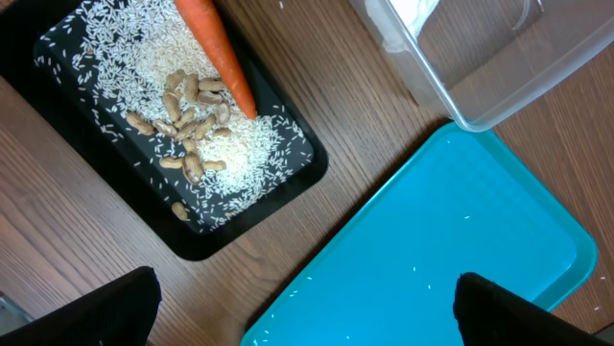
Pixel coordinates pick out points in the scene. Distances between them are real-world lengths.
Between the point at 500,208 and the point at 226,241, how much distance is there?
1.091 ft

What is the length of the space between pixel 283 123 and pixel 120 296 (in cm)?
26.9

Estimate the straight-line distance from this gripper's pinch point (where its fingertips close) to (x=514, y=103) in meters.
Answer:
0.235

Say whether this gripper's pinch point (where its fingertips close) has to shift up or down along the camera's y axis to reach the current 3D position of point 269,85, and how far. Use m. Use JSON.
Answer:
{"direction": "up", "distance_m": 0.124}

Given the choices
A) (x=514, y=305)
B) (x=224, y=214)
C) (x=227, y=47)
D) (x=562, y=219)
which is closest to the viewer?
(x=514, y=305)

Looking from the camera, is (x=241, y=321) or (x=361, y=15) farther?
(x=241, y=321)

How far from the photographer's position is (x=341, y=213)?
0.368m

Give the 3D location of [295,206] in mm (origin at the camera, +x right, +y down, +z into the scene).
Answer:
(-14, 37, 361)

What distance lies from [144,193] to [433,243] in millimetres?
342

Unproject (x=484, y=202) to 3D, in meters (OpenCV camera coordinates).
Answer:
(0.216, 0.035, 0.379)

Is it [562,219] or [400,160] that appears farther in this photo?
[562,219]

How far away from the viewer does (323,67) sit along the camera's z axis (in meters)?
0.322

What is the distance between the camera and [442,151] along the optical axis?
0.356m

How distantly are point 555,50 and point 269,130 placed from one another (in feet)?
0.885

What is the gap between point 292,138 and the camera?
1.103ft

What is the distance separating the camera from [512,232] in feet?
1.293

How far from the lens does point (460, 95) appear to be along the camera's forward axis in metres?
0.318

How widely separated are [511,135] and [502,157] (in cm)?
2.6

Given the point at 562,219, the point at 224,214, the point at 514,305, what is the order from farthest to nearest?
the point at 562,219 → the point at 224,214 → the point at 514,305

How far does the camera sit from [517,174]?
37.2 cm

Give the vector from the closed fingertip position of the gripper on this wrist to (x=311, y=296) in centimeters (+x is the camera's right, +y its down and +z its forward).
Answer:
(0.5, 12.2, 29.9)

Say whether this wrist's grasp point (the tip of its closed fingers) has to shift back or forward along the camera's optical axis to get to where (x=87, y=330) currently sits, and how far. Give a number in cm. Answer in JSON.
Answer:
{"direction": "back", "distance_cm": 3.0}

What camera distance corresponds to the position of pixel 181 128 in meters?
0.320

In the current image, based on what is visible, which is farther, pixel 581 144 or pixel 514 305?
pixel 581 144

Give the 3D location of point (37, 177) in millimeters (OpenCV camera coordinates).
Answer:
(-284, 4, 324)

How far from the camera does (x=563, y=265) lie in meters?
0.415

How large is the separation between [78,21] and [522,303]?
0.383m
